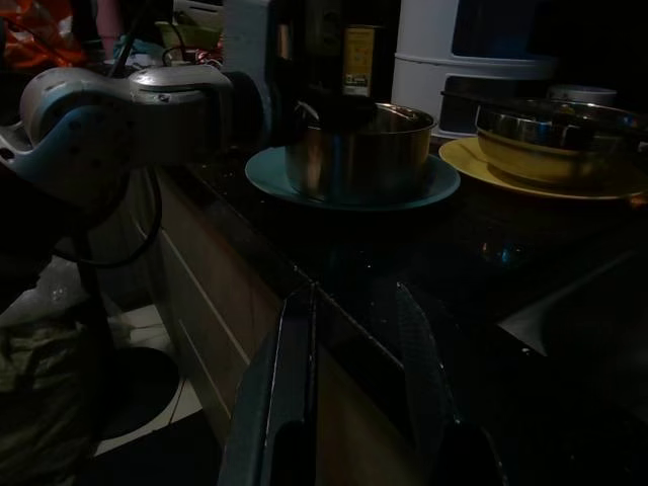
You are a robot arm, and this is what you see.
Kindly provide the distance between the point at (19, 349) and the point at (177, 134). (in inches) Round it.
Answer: 35 in or so.
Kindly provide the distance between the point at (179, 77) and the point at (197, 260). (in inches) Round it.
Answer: 17 in or so.
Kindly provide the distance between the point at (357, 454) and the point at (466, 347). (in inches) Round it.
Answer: 11 in or so.
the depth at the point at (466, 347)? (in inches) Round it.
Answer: That's 3 in.
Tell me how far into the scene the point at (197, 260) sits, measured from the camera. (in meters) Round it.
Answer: The depth is 0.65 m.
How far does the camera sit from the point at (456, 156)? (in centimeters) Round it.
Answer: It's about 50 cm away.
